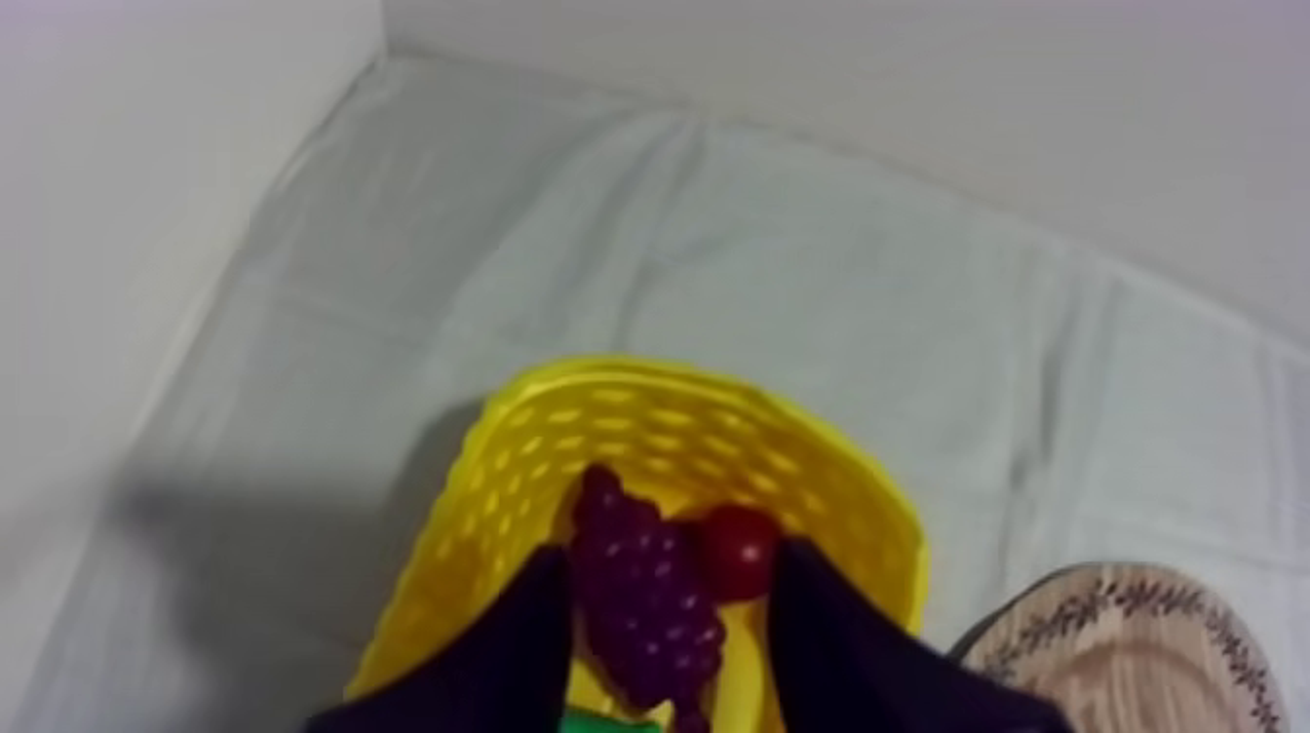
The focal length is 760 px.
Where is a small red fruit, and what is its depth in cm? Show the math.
Location: (737, 550)
Edge pixels: (731, 503), (748, 599)
Size in pixels = sqrt((748 - 731)**2 + (599 - 503)**2) = 97 px
Real size ~ 4.6 cm
Depth = focal length * real size / size in pixels = 760 * 4.6 / 97 = 36.0 cm
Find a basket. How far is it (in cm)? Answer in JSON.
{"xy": [490, 488], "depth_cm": 29.7}
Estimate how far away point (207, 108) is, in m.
0.356
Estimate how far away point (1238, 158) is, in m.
0.379
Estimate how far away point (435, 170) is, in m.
0.462
